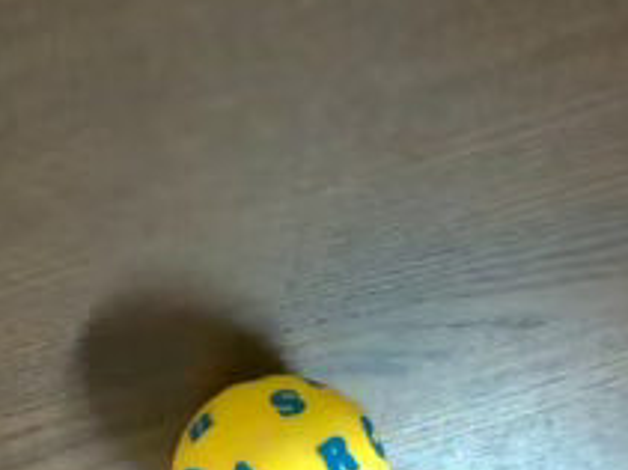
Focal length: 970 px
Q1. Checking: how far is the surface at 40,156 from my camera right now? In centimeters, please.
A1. 29.5 cm

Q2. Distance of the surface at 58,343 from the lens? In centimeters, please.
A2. 30.3 cm

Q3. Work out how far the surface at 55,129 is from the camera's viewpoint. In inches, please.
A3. 11.6 in

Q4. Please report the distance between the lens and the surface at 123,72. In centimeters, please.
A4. 30.1 cm

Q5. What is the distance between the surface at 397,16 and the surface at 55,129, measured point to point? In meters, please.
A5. 0.116 m

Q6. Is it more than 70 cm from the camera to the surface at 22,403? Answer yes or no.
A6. no

